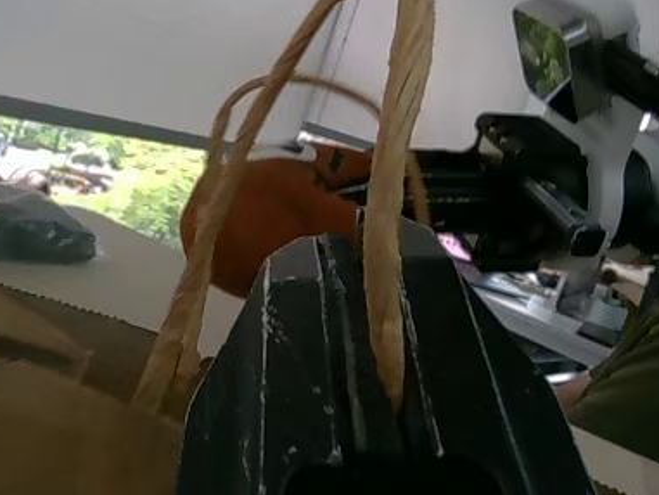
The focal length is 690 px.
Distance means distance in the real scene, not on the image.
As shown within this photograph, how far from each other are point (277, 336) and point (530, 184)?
0.726 ft

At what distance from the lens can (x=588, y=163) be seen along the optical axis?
0.914 ft

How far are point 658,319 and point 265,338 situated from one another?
102.3 cm

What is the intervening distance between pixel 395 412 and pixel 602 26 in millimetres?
238

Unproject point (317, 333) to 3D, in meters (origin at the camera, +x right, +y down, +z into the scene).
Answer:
(-0.001, 0.008, 0.066)

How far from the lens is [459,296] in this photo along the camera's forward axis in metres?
0.070

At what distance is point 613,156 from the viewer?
10.93 inches

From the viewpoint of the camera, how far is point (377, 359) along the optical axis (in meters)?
0.064

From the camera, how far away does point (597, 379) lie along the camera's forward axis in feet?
3.305

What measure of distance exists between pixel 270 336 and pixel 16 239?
64.0 cm

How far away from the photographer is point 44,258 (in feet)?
2.187

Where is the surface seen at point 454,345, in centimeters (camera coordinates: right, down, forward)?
(1.1, 0.9, 6.5)

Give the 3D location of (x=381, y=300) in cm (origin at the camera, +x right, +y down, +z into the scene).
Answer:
(0.5, 0.5, 6.6)

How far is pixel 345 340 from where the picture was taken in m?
0.065

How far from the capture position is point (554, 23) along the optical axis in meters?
0.258

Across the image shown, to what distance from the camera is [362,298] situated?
0.070m

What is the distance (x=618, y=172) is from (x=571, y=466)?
244mm

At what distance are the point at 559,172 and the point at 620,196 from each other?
0.097 ft
